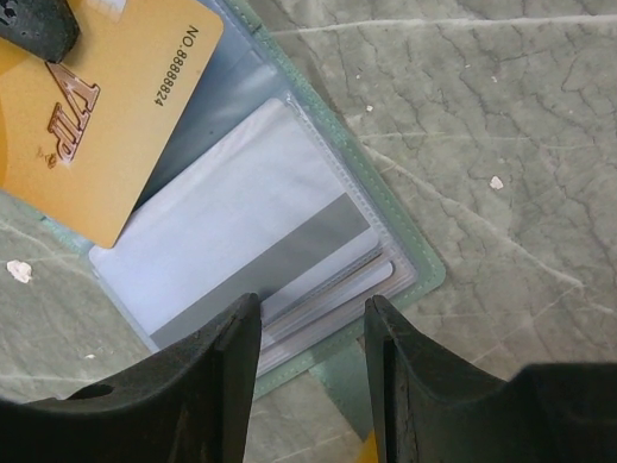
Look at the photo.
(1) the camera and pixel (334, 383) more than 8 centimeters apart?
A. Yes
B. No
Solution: A
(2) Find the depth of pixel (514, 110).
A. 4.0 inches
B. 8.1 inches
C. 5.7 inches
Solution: C
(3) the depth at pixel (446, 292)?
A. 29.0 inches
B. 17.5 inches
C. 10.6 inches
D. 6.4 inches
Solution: D
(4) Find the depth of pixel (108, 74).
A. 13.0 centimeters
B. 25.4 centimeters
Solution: A
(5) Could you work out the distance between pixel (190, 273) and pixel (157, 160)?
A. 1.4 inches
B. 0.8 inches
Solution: A
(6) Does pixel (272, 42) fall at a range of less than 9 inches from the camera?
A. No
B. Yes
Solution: B
